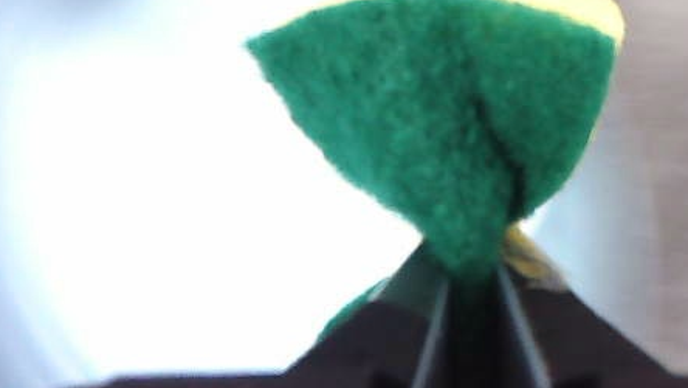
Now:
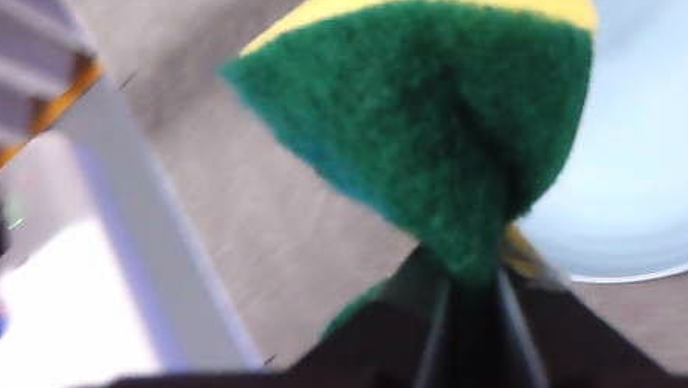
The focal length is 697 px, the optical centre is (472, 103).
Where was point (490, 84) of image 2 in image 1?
moved
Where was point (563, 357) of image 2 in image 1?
on the gripper
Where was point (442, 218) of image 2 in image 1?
moved
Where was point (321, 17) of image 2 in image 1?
moved
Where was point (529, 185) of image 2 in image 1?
on the gripper
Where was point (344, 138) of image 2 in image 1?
moved
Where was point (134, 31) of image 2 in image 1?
out of view
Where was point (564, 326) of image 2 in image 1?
on the gripper
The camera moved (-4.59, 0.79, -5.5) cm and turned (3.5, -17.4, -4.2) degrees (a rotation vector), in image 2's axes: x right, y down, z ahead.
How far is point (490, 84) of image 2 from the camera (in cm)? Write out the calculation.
Same point in image 1: it moved, so can't triangulate
Estimated depth ≈ 9.5 cm
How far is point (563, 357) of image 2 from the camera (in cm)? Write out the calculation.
Same point in image 1: it moves with the camera, so can't triangulate
Estimated depth ≈ 8.3 cm
